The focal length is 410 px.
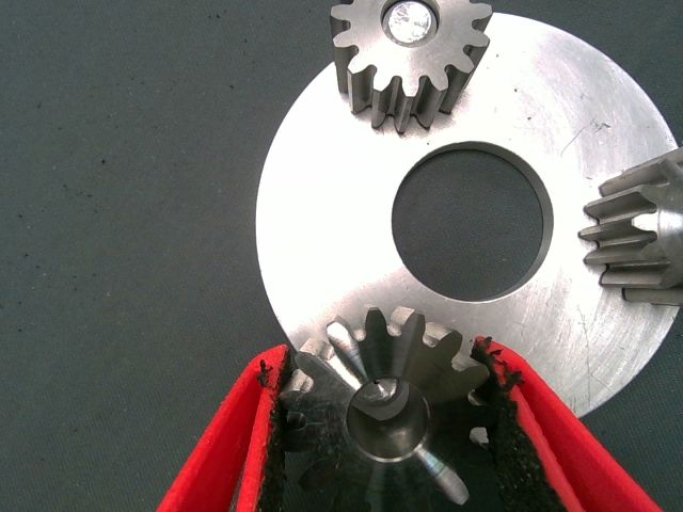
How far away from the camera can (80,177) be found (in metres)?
0.141

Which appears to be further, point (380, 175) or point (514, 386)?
point (380, 175)

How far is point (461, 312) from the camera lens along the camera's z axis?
0.424ft

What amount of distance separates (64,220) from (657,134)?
20.0cm

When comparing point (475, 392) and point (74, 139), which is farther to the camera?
point (74, 139)

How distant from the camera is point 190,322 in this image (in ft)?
0.446

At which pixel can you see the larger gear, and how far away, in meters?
(388,373), 0.080 meters

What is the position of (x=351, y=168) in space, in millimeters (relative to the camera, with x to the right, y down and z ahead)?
(1, -26, 131)

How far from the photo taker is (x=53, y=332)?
137 mm

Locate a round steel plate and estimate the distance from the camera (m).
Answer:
[319, 244], 0.130 m

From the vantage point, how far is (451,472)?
3.05 inches

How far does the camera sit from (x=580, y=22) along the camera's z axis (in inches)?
5.56

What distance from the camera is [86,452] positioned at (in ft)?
0.439

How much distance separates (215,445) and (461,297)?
9.1 cm

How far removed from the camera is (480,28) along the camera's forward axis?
0.362 ft

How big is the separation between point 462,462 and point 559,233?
0.083 m

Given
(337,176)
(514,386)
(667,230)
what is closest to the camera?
(514,386)

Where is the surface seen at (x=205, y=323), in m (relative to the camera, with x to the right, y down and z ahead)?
(-0.047, 0.024, 0.136)

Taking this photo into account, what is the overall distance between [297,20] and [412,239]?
0.289ft
